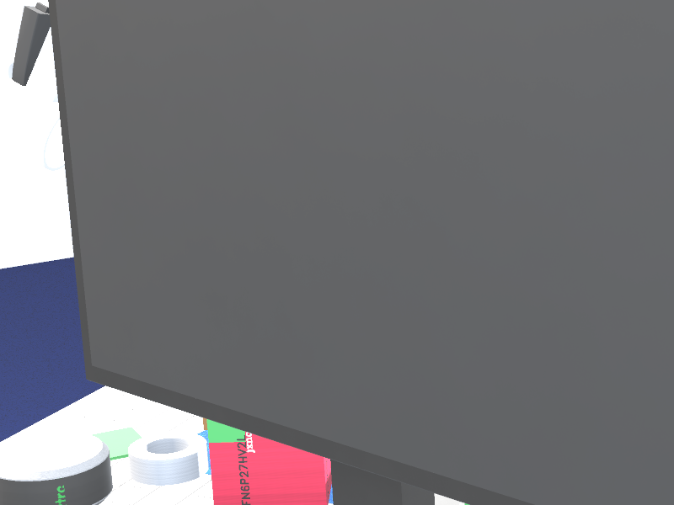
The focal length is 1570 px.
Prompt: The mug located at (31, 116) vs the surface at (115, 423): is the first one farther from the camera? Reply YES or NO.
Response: YES.

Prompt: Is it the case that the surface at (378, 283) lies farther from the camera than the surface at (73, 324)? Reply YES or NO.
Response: NO.

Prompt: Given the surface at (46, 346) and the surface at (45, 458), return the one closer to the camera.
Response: The surface at (45, 458).

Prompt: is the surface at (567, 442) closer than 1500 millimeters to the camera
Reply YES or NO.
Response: YES.

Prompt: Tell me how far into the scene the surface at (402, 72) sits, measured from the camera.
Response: About 760 millimeters.

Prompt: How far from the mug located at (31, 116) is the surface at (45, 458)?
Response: About 586 millimeters.

